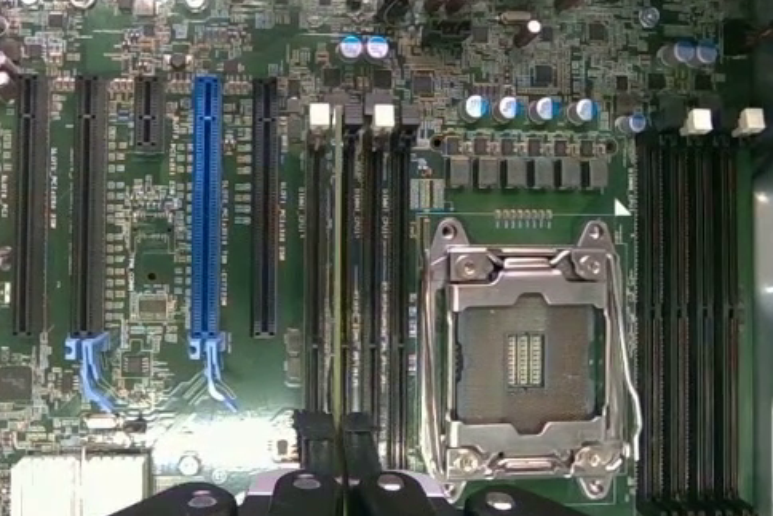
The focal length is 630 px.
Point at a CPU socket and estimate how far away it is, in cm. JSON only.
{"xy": [524, 344], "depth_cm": 23.2}
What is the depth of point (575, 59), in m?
0.240
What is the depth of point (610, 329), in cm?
23.5
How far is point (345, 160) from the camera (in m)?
0.231
